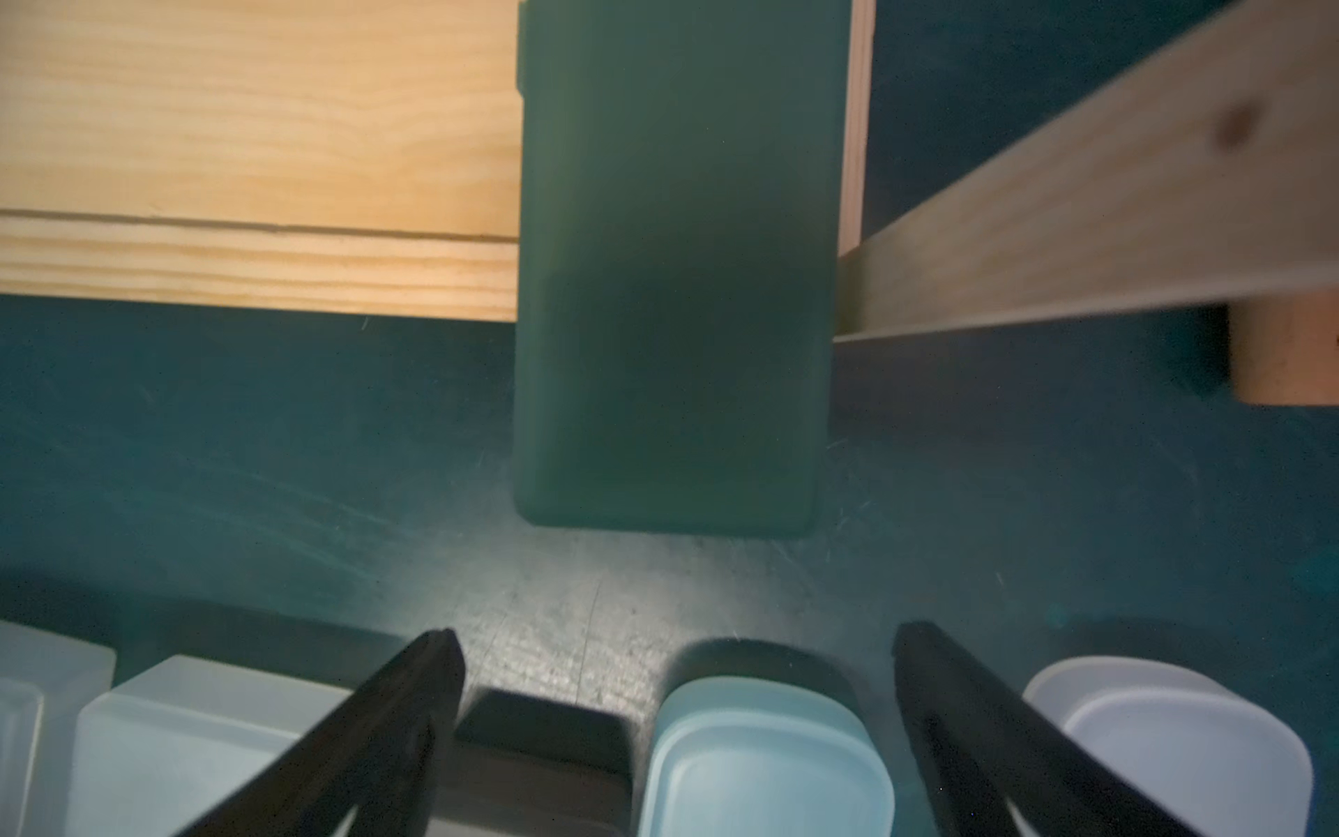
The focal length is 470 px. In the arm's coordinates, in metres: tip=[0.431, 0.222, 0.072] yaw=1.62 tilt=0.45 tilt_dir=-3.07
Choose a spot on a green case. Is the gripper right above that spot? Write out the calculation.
Green case: pixel (685, 100)
Where the gripper would land: (672, 565)
Offset right in the picture ≈ 0.002 m
Offset up in the picture ≈ 0.109 m
Picture right, in the arm's axes = (cos(yaw), sin(yaw)) = (cos(1.62), sin(1.62)) = (-0.049, 0.999)
Picture up, in the arm's axes = (-sin(yaw), cos(yaw)) = (-0.999, -0.049)
Move = offset right * picture right + offset up * picture up = 0.002 * (-0.049, 0.999) + 0.109 * (-0.999, -0.049) = (-0.109, -0.003) m
Target = tip + move = (0.431, 0.222) + (-0.109, -0.003) = (0.322, 0.219) m
Length of the move = sqrt((-0.109)^2 + (-0.003)^2) = 0.109 m
Lined up (within 0.02 m)? 0.109 >= 0.02, so no
